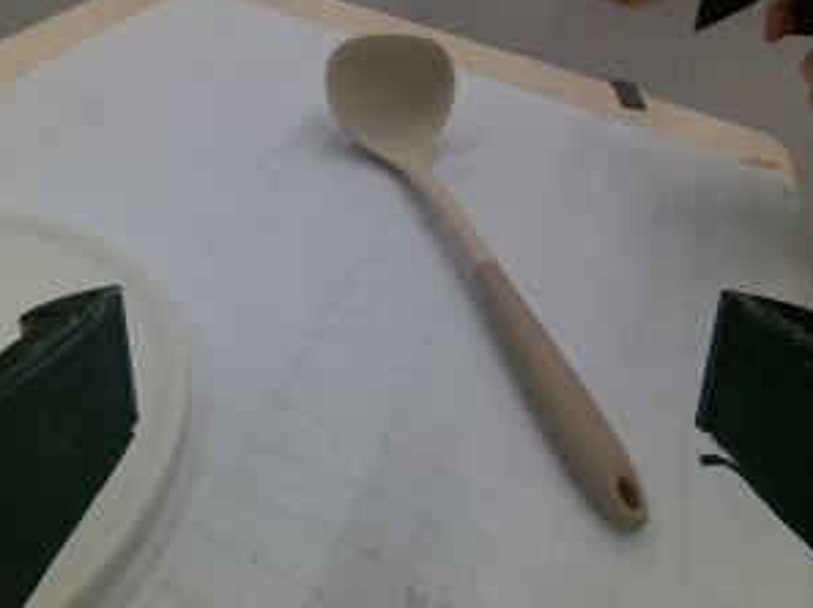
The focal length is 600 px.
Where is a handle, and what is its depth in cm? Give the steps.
Pixel: (568, 409)
Edges: (474, 269), (641, 526)
Apparent size = √((641 − 474)² + (526 − 269)²) = 306 px
Real size ≈ 13.2 cm
Depth = focal length × real size ÷ apparent size = 600 × 13.2 ÷ 306 = 25.9 cm
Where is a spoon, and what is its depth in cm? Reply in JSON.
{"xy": [390, 69], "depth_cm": 36.7}
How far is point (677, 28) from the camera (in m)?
2.574
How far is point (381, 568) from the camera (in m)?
0.204
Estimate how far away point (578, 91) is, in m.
0.493
